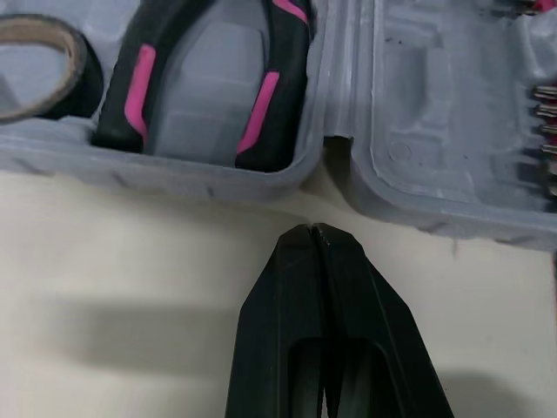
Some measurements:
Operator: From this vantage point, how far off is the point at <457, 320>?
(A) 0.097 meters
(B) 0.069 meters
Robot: A
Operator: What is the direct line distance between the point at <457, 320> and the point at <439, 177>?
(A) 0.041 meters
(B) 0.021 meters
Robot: A
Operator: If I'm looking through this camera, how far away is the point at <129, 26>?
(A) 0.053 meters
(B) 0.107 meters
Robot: B
